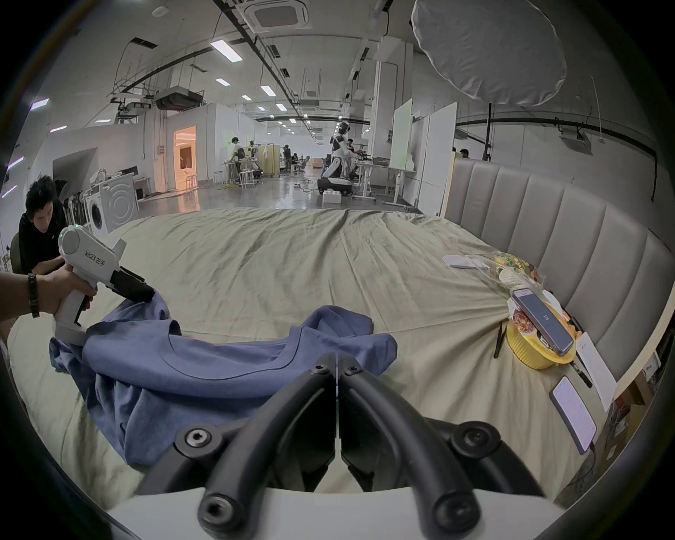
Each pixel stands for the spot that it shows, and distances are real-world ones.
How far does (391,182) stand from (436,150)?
2664 mm

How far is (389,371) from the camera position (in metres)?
0.233

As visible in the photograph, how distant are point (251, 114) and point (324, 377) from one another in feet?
27.969

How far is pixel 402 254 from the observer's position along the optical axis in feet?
1.775

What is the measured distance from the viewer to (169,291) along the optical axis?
0.313 meters

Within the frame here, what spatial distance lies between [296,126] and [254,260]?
745.3 cm

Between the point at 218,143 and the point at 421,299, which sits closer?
the point at 421,299

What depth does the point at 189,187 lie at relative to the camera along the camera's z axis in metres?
5.049

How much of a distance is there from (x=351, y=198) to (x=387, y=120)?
3042 millimetres

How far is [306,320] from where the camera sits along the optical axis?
0.284 metres

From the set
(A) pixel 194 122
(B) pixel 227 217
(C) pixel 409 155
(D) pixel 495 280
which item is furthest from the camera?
(A) pixel 194 122

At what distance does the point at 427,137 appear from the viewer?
8.555ft

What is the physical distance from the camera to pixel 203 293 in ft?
1.075

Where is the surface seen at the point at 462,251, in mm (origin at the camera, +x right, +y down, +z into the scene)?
(418, -64, 582)

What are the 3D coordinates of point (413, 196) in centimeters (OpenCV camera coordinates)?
(140.2, -136.8, 338.4)

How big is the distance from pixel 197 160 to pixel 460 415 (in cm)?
785.9

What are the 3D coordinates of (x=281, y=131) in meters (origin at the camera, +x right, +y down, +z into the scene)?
(-1.990, -4.934, 5.825)

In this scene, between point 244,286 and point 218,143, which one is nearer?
point 244,286

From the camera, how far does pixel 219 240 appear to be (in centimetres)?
53.9

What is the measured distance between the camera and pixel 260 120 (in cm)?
550.6

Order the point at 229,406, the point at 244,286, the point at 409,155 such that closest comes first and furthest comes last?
the point at 229,406
the point at 244,286
the point at 409,155

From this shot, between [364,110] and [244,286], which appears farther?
[364,110]

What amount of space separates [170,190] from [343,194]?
240.66 inches
